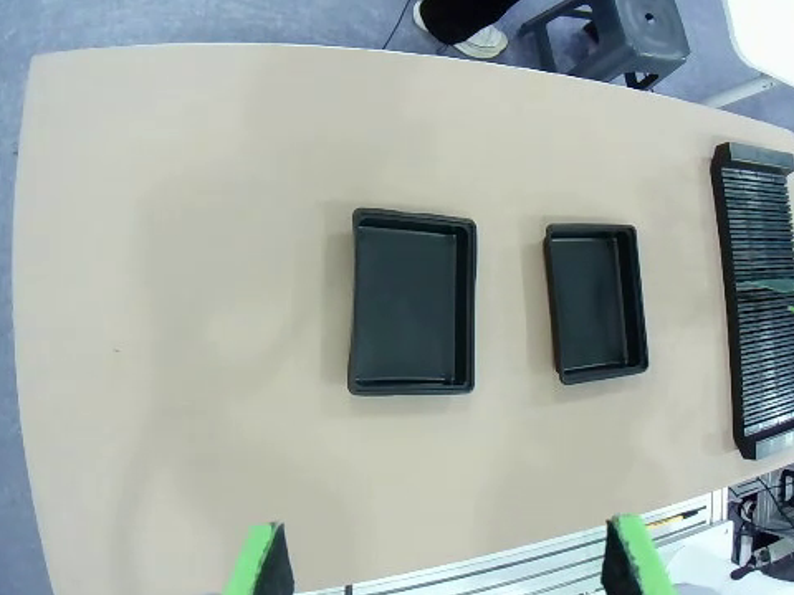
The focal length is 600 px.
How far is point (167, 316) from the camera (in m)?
0.545
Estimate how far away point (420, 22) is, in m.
1.533
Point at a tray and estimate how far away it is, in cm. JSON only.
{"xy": [416, 258], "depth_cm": 64.4}
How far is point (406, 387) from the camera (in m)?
0.613
